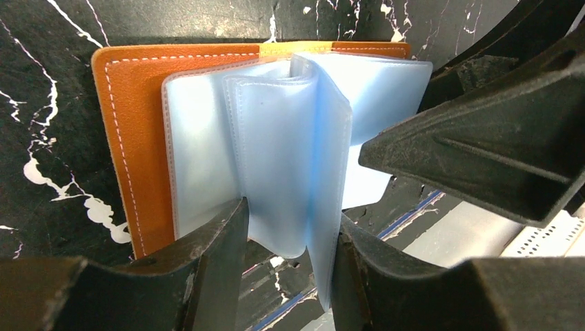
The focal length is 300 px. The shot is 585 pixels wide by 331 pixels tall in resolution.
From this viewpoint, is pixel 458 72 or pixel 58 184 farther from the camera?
pixel 458 72

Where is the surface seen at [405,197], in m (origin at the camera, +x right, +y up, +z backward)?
(0.110, -0.027, -0.277)

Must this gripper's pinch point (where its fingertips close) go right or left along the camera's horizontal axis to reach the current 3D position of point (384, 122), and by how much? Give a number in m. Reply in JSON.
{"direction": "right", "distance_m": 0.054}

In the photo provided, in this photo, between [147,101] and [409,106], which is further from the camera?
[409,106]

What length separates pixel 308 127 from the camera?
12.1 centimetres

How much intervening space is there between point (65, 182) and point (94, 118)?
0.026 m

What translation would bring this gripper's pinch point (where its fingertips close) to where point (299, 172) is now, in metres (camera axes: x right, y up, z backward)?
(0.007, 0.016, 0.021)

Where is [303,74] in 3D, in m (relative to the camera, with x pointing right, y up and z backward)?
(0.007, 0.039, -0.123)

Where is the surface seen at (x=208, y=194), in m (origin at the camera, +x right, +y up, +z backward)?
(-0.035, -0.012, -0.134)

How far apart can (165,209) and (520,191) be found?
155mm

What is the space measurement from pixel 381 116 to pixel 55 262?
14.7 cm

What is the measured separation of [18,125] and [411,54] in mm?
193

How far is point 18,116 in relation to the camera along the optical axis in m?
0.091

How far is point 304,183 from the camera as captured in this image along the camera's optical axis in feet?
0.429

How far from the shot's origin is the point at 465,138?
124 mm

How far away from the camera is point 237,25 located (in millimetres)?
115

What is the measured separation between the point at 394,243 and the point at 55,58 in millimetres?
303

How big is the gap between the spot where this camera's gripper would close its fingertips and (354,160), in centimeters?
4.8

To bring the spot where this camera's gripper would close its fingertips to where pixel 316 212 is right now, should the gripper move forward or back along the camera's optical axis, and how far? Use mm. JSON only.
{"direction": "back", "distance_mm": 25}

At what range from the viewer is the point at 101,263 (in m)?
0.130

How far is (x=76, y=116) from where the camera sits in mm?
99

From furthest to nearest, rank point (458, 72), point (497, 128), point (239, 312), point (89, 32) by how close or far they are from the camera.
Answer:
1. point (239, 312)
2. point (458, 72)
3. point (497, 128)
4. point (89, 32)

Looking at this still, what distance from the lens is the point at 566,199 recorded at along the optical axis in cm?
11.5

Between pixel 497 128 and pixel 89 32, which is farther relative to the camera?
pixel 497 128

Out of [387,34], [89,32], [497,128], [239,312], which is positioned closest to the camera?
[89,32]

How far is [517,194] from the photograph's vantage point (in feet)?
0.421

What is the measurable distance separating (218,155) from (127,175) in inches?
1.41
